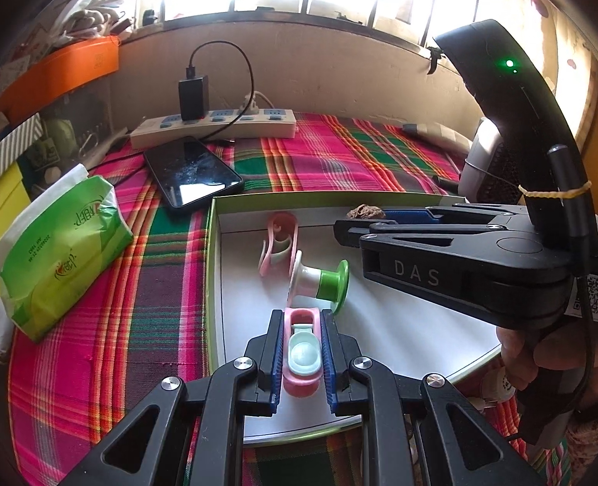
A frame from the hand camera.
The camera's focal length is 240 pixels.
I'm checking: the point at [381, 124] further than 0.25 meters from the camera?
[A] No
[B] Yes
[B] Yes
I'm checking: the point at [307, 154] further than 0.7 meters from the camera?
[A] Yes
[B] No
[B] No
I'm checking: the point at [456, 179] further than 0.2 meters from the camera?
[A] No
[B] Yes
[B] Yes
